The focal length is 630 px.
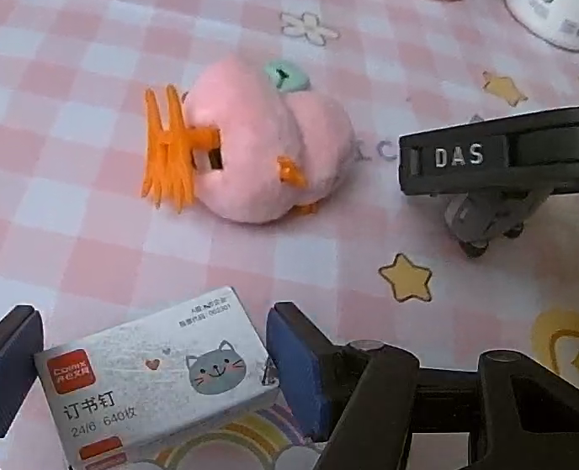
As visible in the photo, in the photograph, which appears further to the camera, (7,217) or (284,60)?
(284,60)

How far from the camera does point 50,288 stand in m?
0.214

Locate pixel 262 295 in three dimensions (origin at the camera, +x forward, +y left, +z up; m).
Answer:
(0.241, 0.010, -0.023)

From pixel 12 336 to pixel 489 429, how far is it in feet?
0.295

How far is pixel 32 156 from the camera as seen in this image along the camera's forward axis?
9.86 inches

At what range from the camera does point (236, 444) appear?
200 mm

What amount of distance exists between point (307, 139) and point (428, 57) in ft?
0.627

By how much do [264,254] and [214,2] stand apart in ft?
0.633

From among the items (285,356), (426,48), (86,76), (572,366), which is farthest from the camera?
(426,48)

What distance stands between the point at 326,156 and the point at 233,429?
0.110 m

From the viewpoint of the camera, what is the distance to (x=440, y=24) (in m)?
0.435

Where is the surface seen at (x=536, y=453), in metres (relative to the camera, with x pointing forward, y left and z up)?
(0.074, -0.033, -0.028)

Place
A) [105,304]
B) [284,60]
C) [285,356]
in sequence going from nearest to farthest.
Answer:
[285,356]
[105,304]
[284,60]

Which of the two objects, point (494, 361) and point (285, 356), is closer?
point (494, 361)

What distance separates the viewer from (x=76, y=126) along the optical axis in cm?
26.9

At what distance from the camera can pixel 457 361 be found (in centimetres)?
24.7

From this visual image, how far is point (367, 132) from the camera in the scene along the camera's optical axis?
325 millimetres

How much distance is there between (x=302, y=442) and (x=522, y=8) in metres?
0.413

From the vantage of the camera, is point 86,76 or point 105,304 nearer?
point 105,304

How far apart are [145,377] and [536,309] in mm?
207

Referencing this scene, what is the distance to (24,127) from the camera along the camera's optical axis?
10.22 inches

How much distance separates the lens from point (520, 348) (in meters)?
0.261

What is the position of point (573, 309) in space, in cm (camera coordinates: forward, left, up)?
(28.6, -14.0, -3.9)
